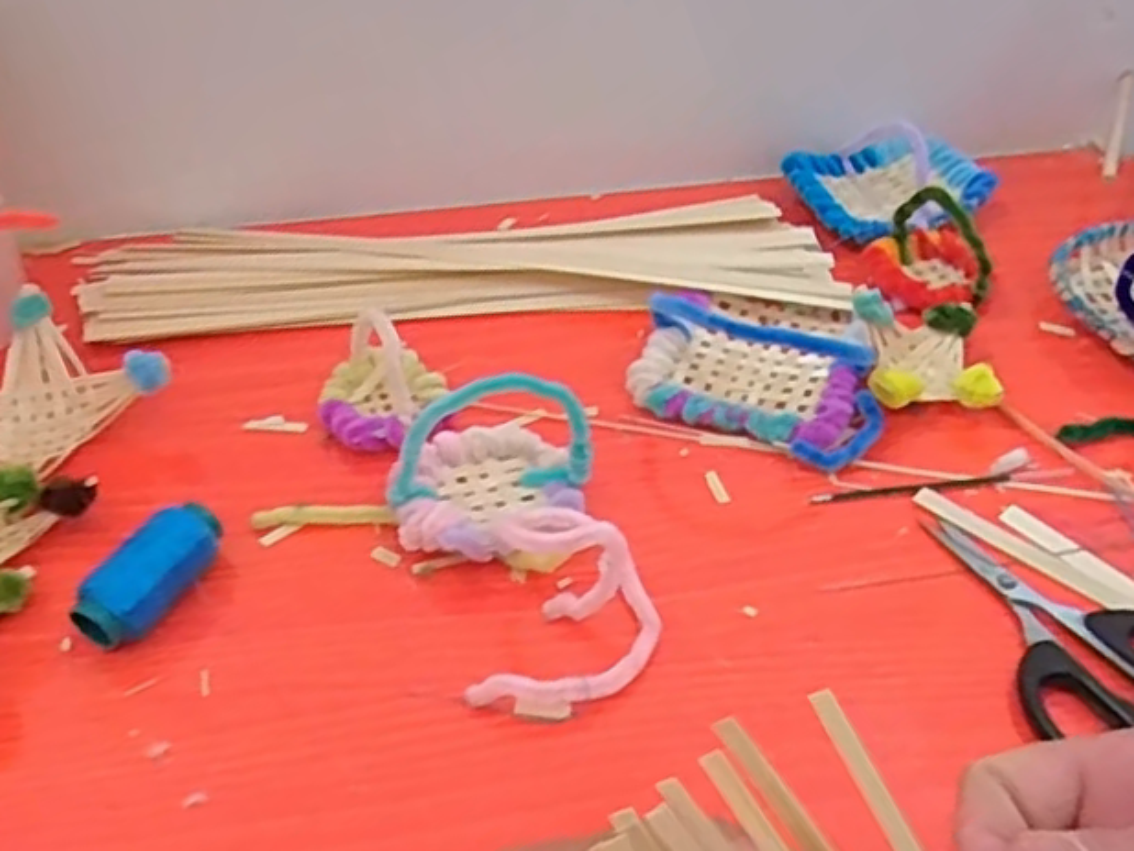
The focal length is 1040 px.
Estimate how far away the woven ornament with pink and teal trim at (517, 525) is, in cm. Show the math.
Endpoints: (452, 390), (569, 716)
Actual span: about 11.9 cm
Apparent span = sqrt((569 - 452)^2 + (716 - 390)^2) = 346 px
Distance = focal length * actual span / apparent span = 1040 * 11.9 / 346 = 35.8 cm
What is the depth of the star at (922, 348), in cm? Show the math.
Endpoints: (869, 386), (1003, 387)
Actual span: about 5.7 cm
Apparent span = sqrt((1003 - 869)^2 + (387 - 386)^2) = 134 px
Distance = focal length * actual span / apparent span = 1040 * 5.7 / 134 = 44.2 cm
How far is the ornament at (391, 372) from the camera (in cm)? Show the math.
Endpoints: (409, 347), (330, 438)
Actual span: about 4.9 cm
Apparent span = sqrt((409 - 330)^2 + (438 - 347)^2) = 121 px
Distance = focal length * actual span / apparent span = 1040 * 4.9 / 121 = 42.1 cm
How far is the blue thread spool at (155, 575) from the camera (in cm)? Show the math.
Endpoints: (211, 510), (85, 637)
Actual span: about 6.2 cm
Apparent span = sqrt((211 - 85)^2 + (637 - 510)^2) = 179 px
Distance = focal length * actual span / apparent span = 1040 * 6.2 / 179 = 36.0 cm
